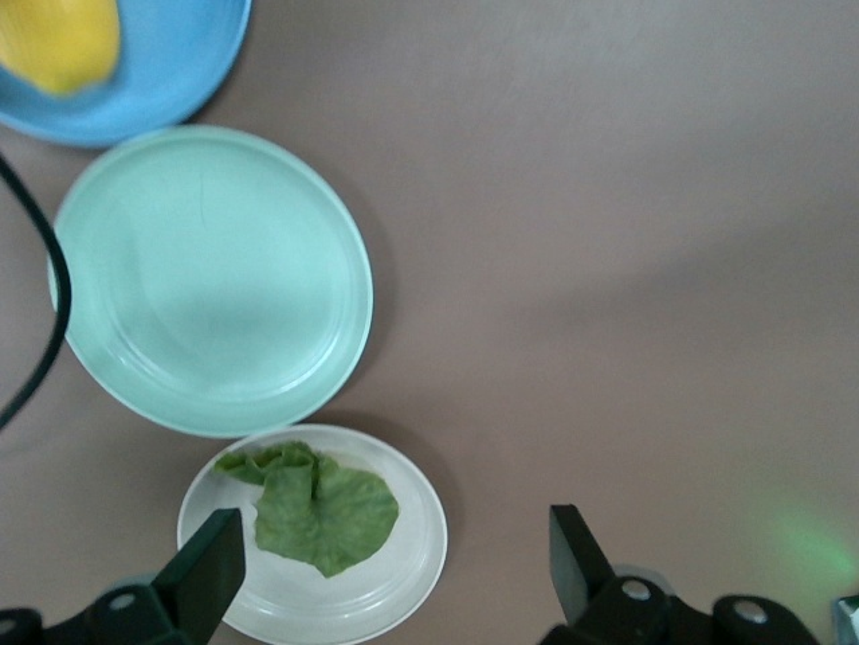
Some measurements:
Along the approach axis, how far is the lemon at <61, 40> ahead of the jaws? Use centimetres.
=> 15 centimetres
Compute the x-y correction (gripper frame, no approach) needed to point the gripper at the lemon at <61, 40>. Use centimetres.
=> Left by 19 centimetres, up by 20 centimetres
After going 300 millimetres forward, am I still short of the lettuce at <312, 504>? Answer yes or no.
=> No
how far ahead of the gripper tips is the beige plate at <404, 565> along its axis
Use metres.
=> 0.23 metres
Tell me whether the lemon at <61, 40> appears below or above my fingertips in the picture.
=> Above
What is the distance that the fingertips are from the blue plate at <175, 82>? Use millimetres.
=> 280 millimetres
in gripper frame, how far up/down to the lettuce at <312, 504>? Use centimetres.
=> Down by 10 centimetres
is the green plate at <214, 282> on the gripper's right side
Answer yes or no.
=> No
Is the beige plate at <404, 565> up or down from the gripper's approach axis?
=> Down
